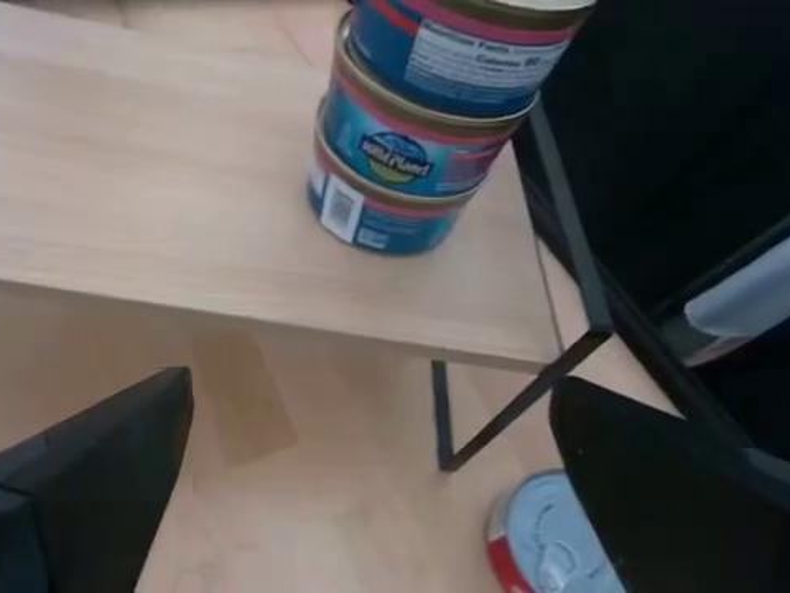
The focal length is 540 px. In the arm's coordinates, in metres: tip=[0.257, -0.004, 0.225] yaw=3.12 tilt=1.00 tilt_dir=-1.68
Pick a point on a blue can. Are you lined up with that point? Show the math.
Blue can: at (464, 55)
Spot straight below the gripper: (322, 511)
Gap right in the image ≈ 0.034 m
Gap up in the image ≈ 0.120 m
Image right, in the arm's axes = (cos(yaw), sin(yaw)) = (cos(3.12), sin(3.12)) = (-1.000, 0.022)
Image up, in the arm's axes = (-sin(yaw), cos(yaw)) = (-0.022, -1.000)
Move = gap right × image right + gap up × image up = 0.034 × (-1.000, 0.022) + 0.120 × (-0.022, -1.000) = (-0.037, -0.119) m
Goal = tip + move = (0.257, -0.004) + (-0.037, -0.119) = (0.220, -0.123) m
Distance to move = √((-0.037)² + (-0.119)²) = 0.125 m
Lined up (within 0.02 m)? 0.125 ≥ 0.02, so no
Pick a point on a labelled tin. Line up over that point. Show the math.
Labelled tin: at (420, 150)
Spot straight below the gripper: (322, 511)
Gap right in the image ≈ 0.029 m
Gap up in the image ≈ 0.118 m
Image right, in the arm's axes = (cos(yaw), sin(yaw)) = (cos(3.12), sin(3.12)) = (-1.000, 0.022)
Image up, in the arm's axes = (-sin(yaw), cos(yaw)) = (-0.022, -1.000)
Move = gap right × image right + gap up × image up = 0.029 × (-1.000, 0.022) + 0.118 × (-0.022, -1.000) = (-0.032, -0.117) m
Goal = tip + move = (0.257, -0.004) + (-0.032, -0.117) = (0.225, -0.121) m
Distance to move = √((-0.032)² + (-0.117)²) = 0.121 m
Lined up before moving (within 0.02 m)? 0.121 ≥ 0.02, so no
